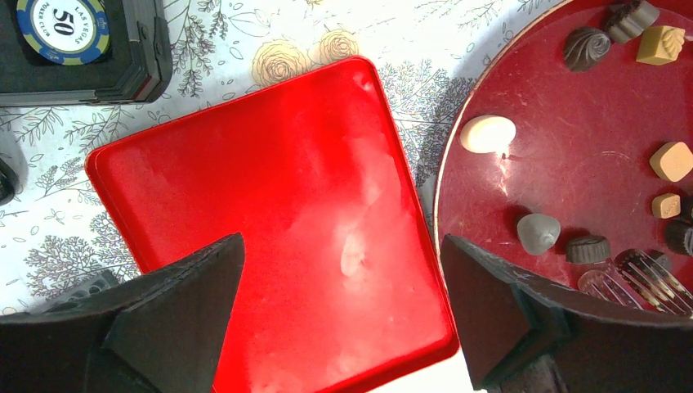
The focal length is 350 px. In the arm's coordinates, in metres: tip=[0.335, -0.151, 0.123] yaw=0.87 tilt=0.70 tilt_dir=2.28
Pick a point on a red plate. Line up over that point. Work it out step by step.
Red plate: at (278, 167)
Spot straight below the gripper: (324, 198)
Error right in the picture ~ -0.033 m
Error up in the picture ~ 0.023 m
Picture right, in the arm's axes = (cos(yaw), sin(yaw)) = (cos(0.87), sin(0.87)) = (0.645, 0.764)
Picture up, in the arm's axes = (-sin(yaw), cos(yaw)) = (-0.764, 0.645)
Move = error right * picture right + error up * picture up = -0.033 * (0.645, 0.764) + 0.023 * (-0.764, 0.645) = (-0.039, -0.010) m
Goal = tip + move = (0.335, -0.151) + (-0.039, -0.010) = (0.296, -0.161) m
Distance to move = sqrt((-0.039)**2 + (-0.010)**2) = 0.040 m
Already lined up (within 0.02 m)? 0.040 >= 0.02, so no
